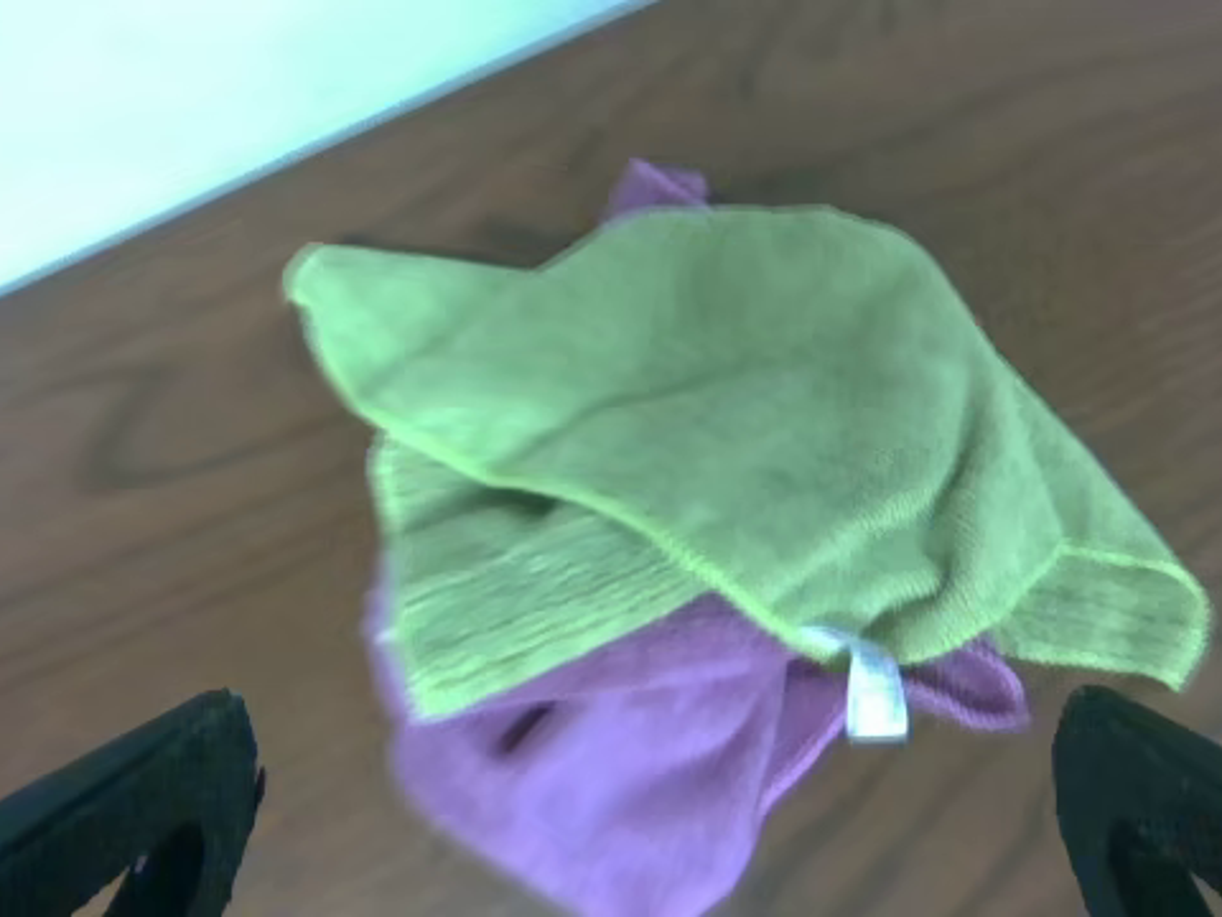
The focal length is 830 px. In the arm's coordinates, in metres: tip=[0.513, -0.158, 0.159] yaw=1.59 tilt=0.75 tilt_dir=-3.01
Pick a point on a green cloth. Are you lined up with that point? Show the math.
Green cloth: at (696, 411)
Where the gripper would land if it went straight down: (695, 741)
Error right in the picture ≈ 0.002 m
Error up in the picture ≈ 0.094 m
Picture right, in the arm's axes = (cos(yaw), sin(yaw)) = (cos(1.59), sin(1.59)) = (-0.019, 1.000)
Picture up, in the arm's axes = (-sin(yaw), cos(yaw)) = (-1.000, -0.019)
Move = error right · picture right + error up · picture up = 0.002 · (-0.019, 1.000) + 0.094 · (-1.000, -0.019) = (-0.094, 0.000) m
Goal = tip + move = (0.513, -0.158) + (-0.094, 0.000) = (0.419, -0.158) m
Length of the move = √((-0.094)² + 0.000²) = 0.094 m
Lined up (within 0.02 m)? 0.094 ≥ 0.02, so no
